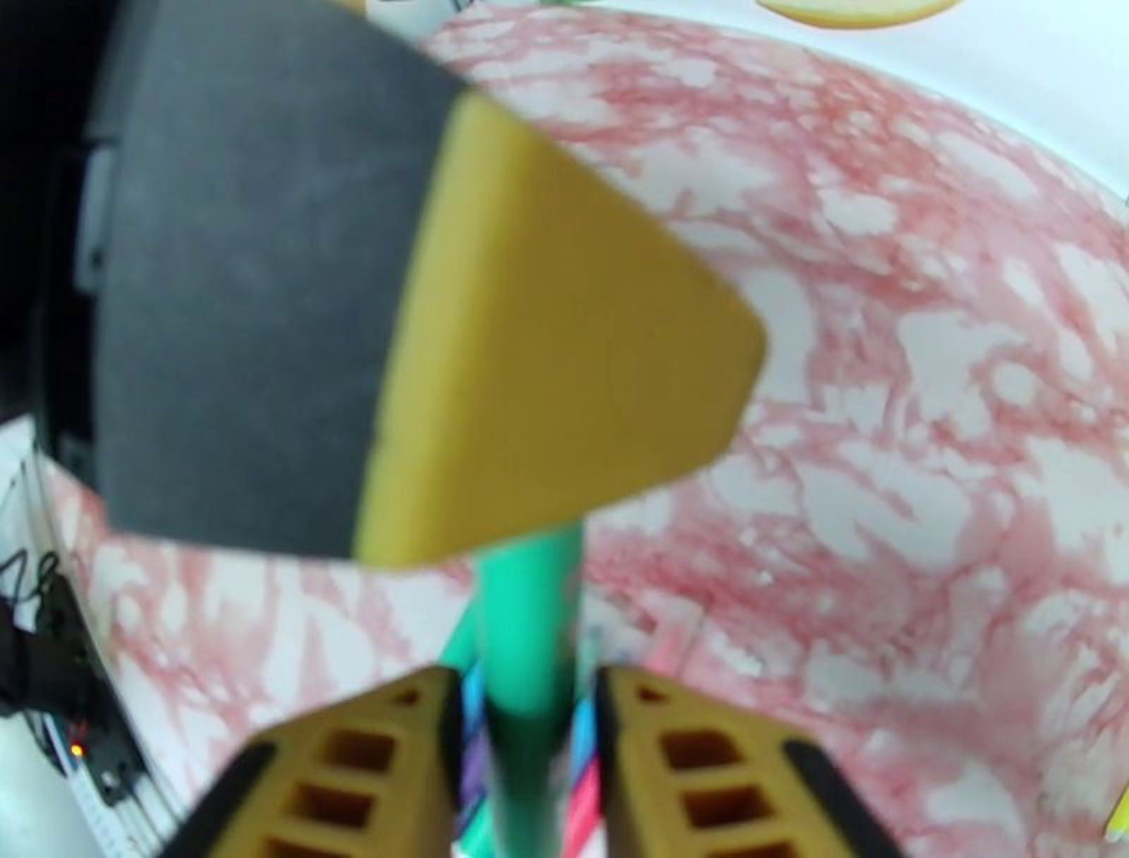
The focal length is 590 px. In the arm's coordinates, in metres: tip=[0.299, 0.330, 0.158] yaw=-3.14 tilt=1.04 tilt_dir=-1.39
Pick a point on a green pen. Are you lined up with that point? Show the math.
Green pen: pixel (528, 679)
Where the gripper would land if lowered straight down: (545, 698)
Error right in the picture ≈ 0.002 m
Error up in the picture ≈ 0.003 m
Picture right, in the arm's axes = (cos(yaw), sin(yaw)) = (cos(-3.14), sin(-3.14)) = (-1.000, -0.002)
Picture up, in the arm's axes = (-sin(yaw), cos(yaw)) = (0.002, -1.000)
Move = error right × picture right + error up × picture up = 0.002 × (-1.000, -0.002) + 0.003 × (0.002, -1.000) = (-0.002, -0.003) m
Target = tip + move = (0.299, 0.330) + (-0.002, -0.003) = (0.297, 0.327) m
Distance to move = √((-0.002)² + (-0.003)²) = 0.004 m
Lined up (within 0.02 m)? 0.004 < 0.02, so yes
